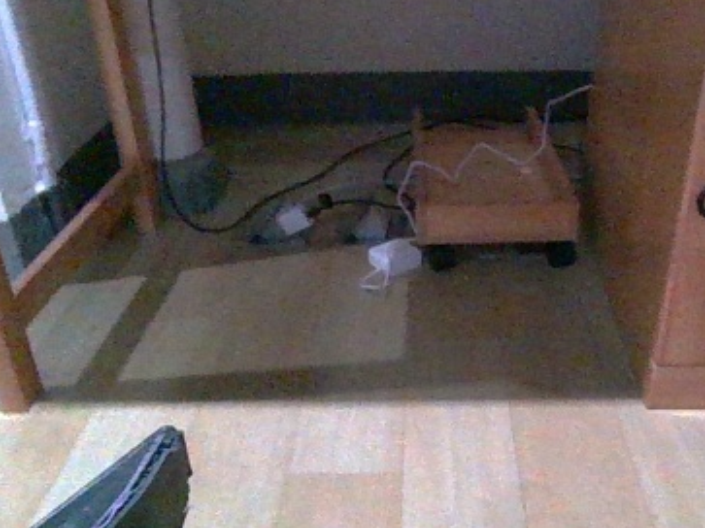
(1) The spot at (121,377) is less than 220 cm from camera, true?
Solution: yep
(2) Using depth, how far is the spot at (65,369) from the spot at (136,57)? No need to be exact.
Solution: 56 cm
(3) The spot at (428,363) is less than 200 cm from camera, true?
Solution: yep
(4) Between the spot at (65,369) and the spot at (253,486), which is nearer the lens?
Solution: the spot at (253,486)
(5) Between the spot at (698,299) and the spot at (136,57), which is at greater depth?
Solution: the spot at (136,57)
